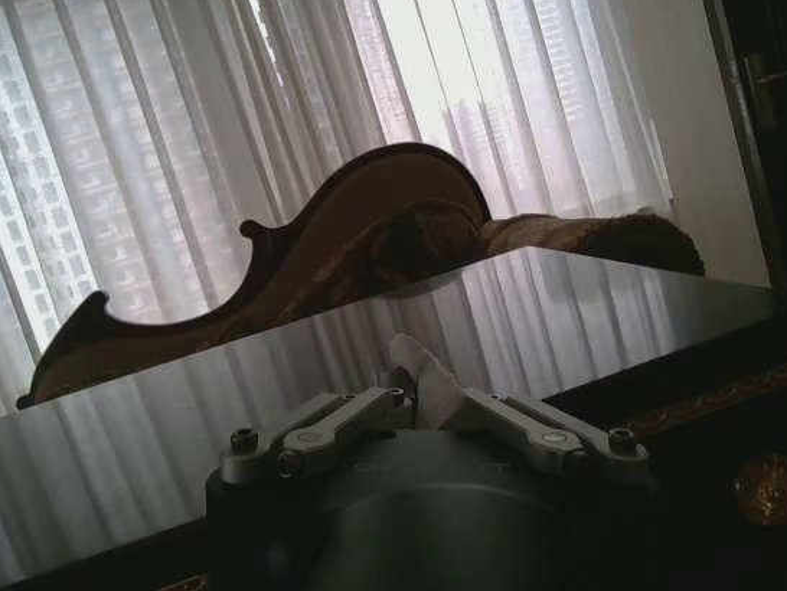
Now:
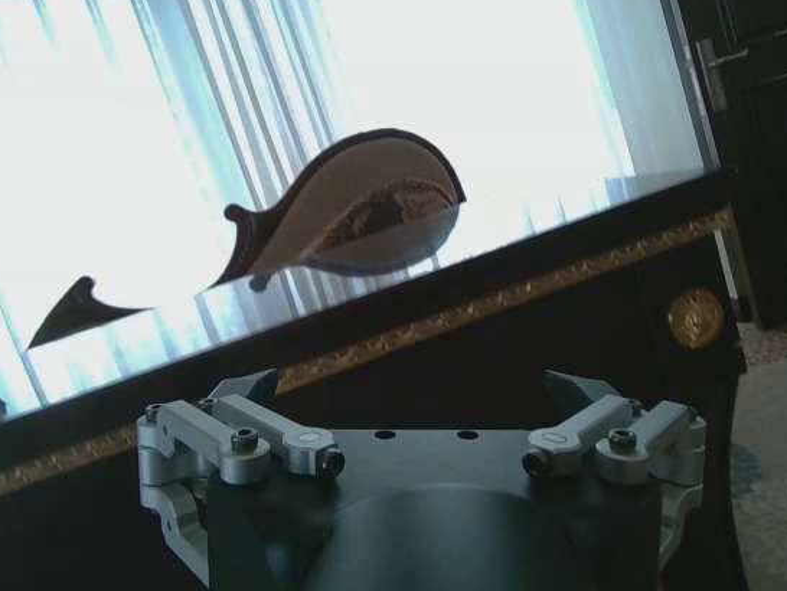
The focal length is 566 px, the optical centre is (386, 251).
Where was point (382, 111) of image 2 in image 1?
[408, 123]
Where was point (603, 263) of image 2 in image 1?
[654, 423]
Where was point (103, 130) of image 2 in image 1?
[122, 138]
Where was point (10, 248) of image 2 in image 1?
[29, 256]
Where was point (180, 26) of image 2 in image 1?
[202, 32]
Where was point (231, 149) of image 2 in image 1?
[251, 158]
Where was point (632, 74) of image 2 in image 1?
[672, 87]
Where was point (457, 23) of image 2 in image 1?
[487, 30]
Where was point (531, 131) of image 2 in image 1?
[561, 143]
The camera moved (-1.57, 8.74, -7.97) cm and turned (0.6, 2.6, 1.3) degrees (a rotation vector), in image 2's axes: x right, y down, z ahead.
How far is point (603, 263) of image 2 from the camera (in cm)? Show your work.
Match in image 1: (654, 423)
Lens distortion: small
Without the rotation = (654, 423) rotated by (-0.6, -2.6, -1.3) degrees = (628, 420)
Shift in y = 420 - 263 = 157 px
Pixels from centre = 420 - 251 = 169 px
Depth = (focal length × move down - pixels from centre × move ahead) / shift = (566 × 8.74 - 169 × (-7.97)) / 157 = (4946.84 - (-1346.93)) / 157 = 6293.77 / 157 = 40.1 cm
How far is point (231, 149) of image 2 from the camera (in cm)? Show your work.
Match in image 1: (251, 158)
Lens distortion: small
Without the rotation = (251, 158) rotated by (-0.6, -2.6, -1.3) degrees = (222, 166)
Shift in y = 166 - 149 = 17 px
Pixels from centre = 166 - 251 = -85 px
Depth = (focal length × move down - pixels from centre × move ahead) / shift = (566 × 8.74 - (-85) × (-7.97)) / 17 = (4946.84 - 677.45) / 17 = 4269.39 / 17 = 251.1 cm
